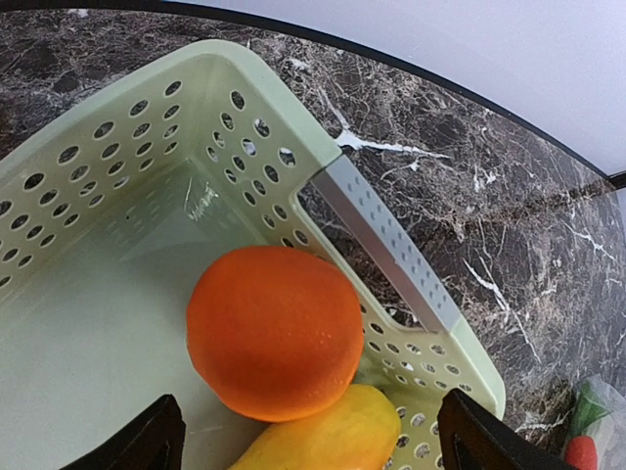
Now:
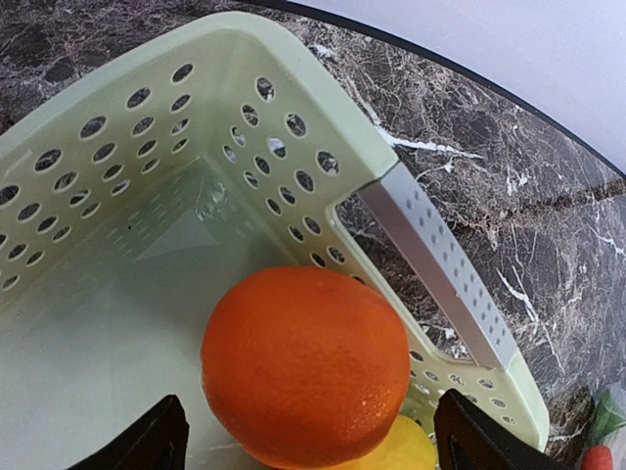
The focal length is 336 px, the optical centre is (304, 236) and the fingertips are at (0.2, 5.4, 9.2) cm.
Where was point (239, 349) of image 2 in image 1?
[215, 303]
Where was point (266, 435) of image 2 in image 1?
[237, 376]
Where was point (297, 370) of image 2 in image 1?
[260, 317]
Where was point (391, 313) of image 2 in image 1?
[343, 279]
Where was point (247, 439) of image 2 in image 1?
[222, 383]
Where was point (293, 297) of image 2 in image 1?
[259, 264]
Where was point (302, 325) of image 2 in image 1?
[266, 285]
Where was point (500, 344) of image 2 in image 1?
[441, 308]
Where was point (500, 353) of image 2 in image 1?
[442, 316]
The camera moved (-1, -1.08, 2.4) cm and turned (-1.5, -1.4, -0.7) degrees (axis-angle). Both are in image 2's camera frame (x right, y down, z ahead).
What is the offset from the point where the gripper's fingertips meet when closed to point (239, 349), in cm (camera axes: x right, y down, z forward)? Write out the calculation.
Match in image 1: (215, 303)
Lens distortion: small
Without the rotation = (215, 303) rotated by (1.5, 1.4, 0.7) degrees = (223, 292)
Shift in y = 292 - 349 = -57 px
Pixels from centre = 292 - 236 = 56 px
Depth = (focal length * move down - pixels from centre * move ahead) / shift = (336 * (-1.08) - 56 * 2.4) / (-57) = (-362.88 - 134.4) / (-57) = -497.28 / (-57) = 8.7 cm
Right of the camera ≈ -1.8 cm
Down from the camera ≈ 3.1 cm
Offset = (right, down, depth) - fingertips = (-1.8, 3.1, 8.7) - (0.2, 5.4, 9.2) = (-2.0, -2.3, -0.5) cm
Would closing now pinch that exact spot? no
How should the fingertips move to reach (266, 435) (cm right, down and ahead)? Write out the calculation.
Match in image 1: (237, 376)
Lens distortion: too large to triangulate
Depth ≈ 8.2 cm
Right of the camera ≈ -1.1 cm
Down from the camera ≈ 5.6 cm
Offset = (right, down, depth) - fingertips = (-1.1, 5.6, 8.2) - (0.2, 5.4, 9.2) = (-1.3, 0.2, -1.0) cm
Would closing now pinch that exact spot? yes
